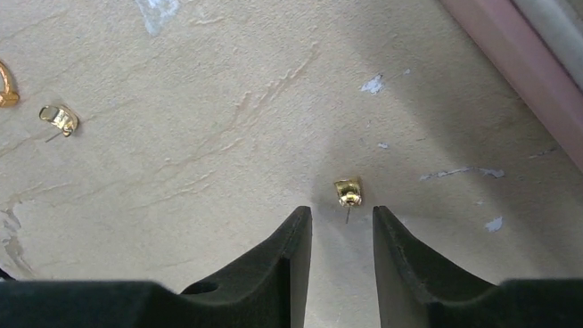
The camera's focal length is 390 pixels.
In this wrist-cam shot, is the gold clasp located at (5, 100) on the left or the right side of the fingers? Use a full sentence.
To grasp the gold clasp located at (5, 100), the jaws have to slide left.
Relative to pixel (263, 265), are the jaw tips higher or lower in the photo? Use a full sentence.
In the photo, the jaw tips appear higher than pixel (263, 265).
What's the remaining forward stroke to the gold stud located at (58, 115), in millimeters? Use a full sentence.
The gripper's remaining advance to be level with the gold stud located at (58, 115) is 41 millimeters.
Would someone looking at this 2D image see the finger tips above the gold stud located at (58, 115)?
No.
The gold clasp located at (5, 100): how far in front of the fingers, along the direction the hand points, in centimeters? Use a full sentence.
Counting only the direction the gripper points, the gold clasp located at (5, 100) is ahead of the jaw tips by 4.8 centimeters.
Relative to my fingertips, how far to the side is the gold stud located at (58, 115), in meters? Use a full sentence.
To line the gripper up with the gold stud located at (58, 115), it needs to move 0.122 meters to the left.
